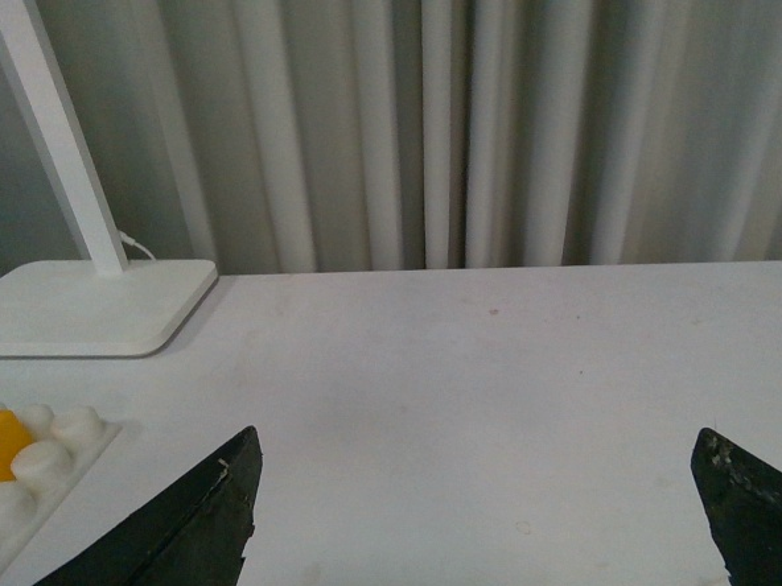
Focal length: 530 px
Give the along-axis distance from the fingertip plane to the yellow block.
About 6 inches, forward only.
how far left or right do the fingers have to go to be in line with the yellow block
Something like 10 inches left.
